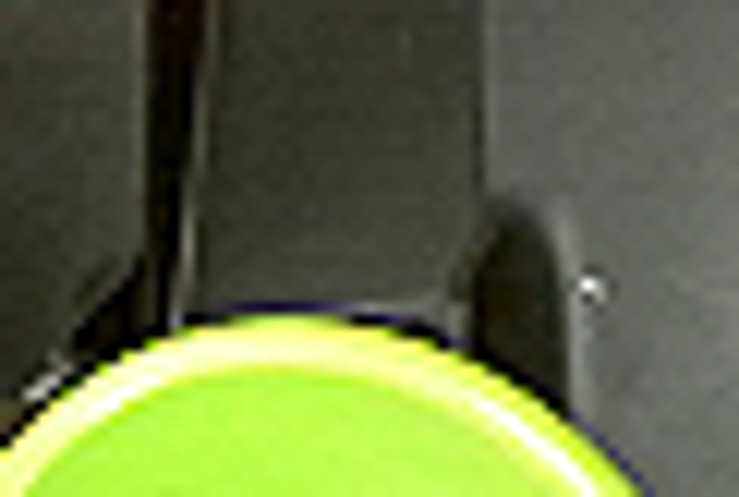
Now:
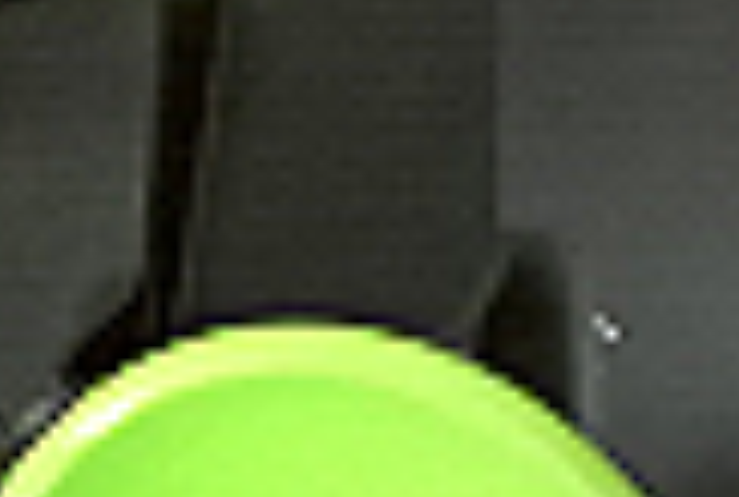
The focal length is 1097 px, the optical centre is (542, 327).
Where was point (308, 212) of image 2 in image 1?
[301, 184]
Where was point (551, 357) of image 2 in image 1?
[539, 318]
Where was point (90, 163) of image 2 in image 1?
[86, 143]
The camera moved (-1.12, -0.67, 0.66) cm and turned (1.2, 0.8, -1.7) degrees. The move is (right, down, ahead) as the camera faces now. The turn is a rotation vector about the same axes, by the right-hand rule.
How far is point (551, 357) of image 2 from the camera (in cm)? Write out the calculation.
Match in image 1: (539, 318)
Lens distortion: small
Without the rotation = (539, 318) rotated by (-1.2, -0.8, 1.7) degrees = (524, 341)
Shift in x = 524 - 551 = -27 px
Pixels from centre = 524 - 542 = -18 px
Depth = (focal length × move right - pixels from centre × move ahead) / shift = (1097 × (-1.12) - (-18) × 0.66) / (-27) = (-1228.64 - (-11.88)) / (-27) = -1216.76 / (-27) = 45.1 cm
